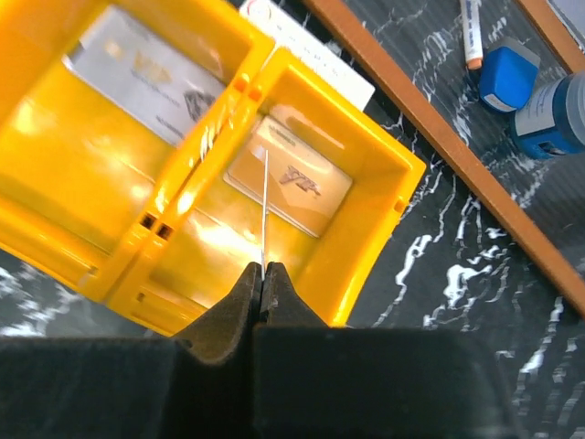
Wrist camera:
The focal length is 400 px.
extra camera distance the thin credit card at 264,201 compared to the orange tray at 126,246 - 8.5 centimetres.
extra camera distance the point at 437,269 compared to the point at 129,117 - 8.5 centimetres.
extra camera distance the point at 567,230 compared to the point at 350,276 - 16.4 centimetres.
